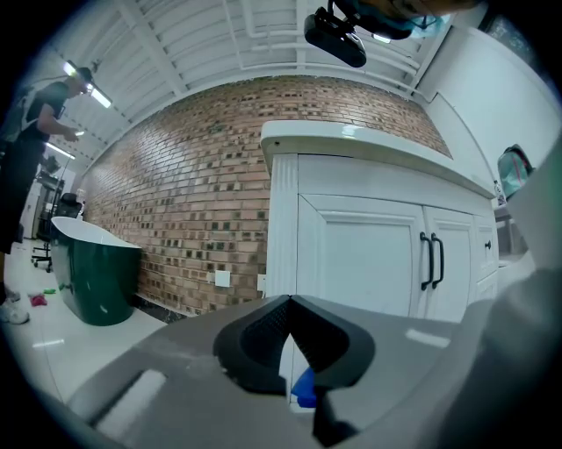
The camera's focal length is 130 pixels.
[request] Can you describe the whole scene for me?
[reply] A gripper is in the foreground, facing a white cabinet with black handles in front of a brick wall. A dark green tub stands on a shiny white floor to the left, with a person in dark clothes near the left edge. The ceiling is white with exposed beams and pipes, and bright strip lights are on.
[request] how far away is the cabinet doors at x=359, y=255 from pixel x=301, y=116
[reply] Approx. 111.2 cm.
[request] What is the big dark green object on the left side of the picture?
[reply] It looks like a freestanding bathtub with a white rim.
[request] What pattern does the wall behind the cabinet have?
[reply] It has a brick pattern in mixed shades of brown and tan with pale joints.
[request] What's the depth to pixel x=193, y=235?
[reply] Approx. 72.2 cm.
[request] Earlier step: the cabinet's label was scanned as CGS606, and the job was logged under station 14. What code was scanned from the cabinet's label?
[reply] CGS606
